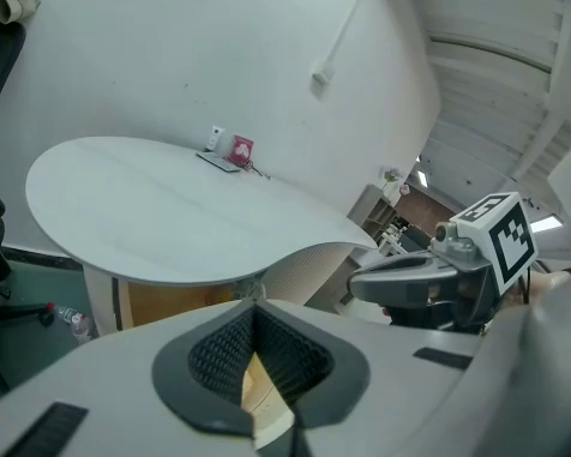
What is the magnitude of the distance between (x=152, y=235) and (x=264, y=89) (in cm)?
72.2

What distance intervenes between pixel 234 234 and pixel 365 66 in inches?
47.35

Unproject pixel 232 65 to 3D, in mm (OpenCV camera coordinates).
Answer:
(-168, -591, 485)

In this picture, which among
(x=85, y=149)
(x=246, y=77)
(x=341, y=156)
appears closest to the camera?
(x=85, y=149)

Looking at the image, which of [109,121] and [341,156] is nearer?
[109,121]

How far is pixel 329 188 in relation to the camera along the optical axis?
1.22 meters

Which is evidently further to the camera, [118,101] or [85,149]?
[118,101]

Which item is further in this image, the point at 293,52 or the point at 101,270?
the point at 293,52

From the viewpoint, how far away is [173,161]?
393 mm

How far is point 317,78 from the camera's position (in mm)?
691

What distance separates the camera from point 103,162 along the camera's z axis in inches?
8.49

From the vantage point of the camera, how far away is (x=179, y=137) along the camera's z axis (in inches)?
21.07

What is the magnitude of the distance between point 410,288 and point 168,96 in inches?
29.71

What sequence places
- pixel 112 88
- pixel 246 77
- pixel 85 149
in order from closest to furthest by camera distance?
pixel 85 149 < pixel 112 88 < pixel 246 77

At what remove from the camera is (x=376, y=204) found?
154.5 cm

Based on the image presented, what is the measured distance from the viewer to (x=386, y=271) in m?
0.18

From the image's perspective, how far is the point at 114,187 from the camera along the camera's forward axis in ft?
0.63

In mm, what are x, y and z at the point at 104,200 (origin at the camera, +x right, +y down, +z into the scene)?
(-232, -32, 162)

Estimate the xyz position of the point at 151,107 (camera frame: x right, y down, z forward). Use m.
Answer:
(-0.432, -0.405, 0.419)

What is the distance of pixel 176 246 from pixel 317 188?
3.434 ft

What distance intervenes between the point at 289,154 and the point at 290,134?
97 mm

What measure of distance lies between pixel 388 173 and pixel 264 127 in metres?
1.23

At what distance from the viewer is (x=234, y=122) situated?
62.7 cm
